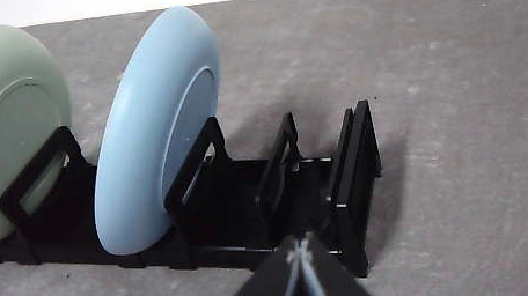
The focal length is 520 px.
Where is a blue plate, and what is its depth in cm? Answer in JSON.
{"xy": [167, 93], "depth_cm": 33.5}
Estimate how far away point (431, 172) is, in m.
0.45
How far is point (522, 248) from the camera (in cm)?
37.3
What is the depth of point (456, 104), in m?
0.51
